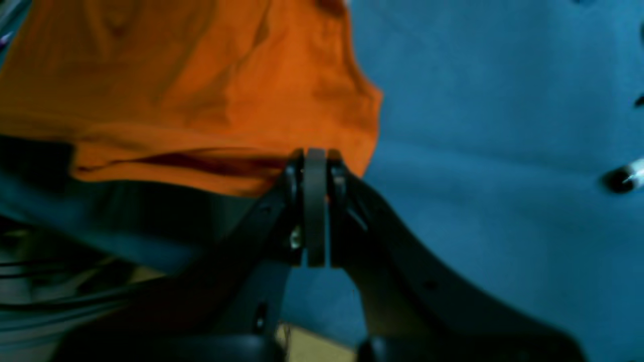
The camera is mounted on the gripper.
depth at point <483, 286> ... 8.0 inches.
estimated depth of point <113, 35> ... 12.8 inches.
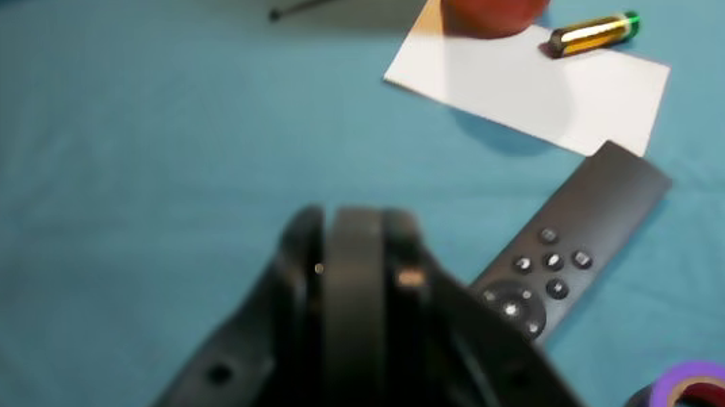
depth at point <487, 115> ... 15.5 inches.
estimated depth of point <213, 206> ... 13.6 inches.
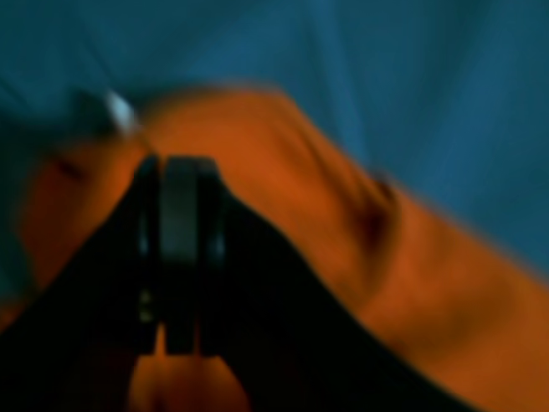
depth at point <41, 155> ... 8.3 inches.
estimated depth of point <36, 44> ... 8.6 inches.
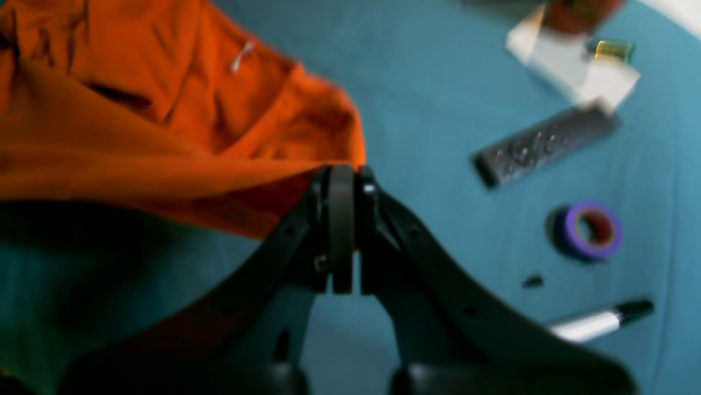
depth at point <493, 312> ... 2.2 inches.
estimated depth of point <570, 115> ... 12.4 inches.
